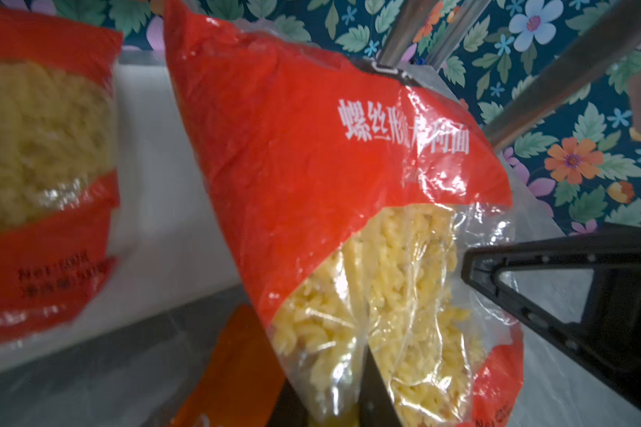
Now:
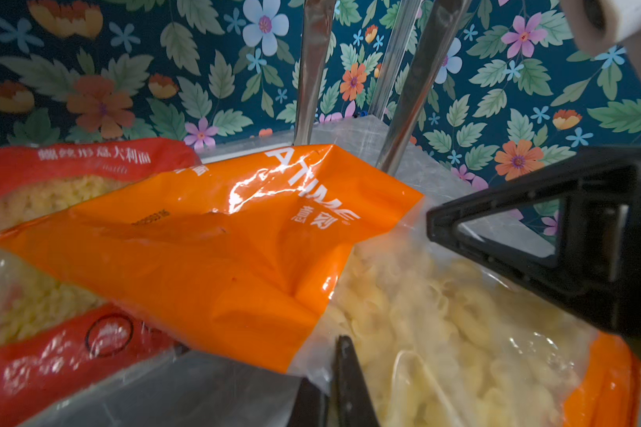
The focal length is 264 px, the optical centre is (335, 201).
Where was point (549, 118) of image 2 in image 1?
[627, 125]
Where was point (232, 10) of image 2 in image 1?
out of view
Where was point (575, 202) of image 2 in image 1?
moved
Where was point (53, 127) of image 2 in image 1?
out of view
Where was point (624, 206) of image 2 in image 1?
moved
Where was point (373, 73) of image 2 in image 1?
[447, 16]
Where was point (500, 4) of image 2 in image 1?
out of view
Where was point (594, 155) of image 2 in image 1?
moved
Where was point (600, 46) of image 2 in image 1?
moved
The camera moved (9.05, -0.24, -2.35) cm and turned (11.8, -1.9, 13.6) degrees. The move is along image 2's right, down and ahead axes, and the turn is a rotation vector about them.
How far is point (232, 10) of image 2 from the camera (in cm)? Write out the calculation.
In image 1: out of view, so can't triangulate
Depth by eye ≈ 40.4 cm
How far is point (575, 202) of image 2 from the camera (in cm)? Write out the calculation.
In image 1: it moved, so can't triangulate
Depth by eye ≈ 10.5 cm
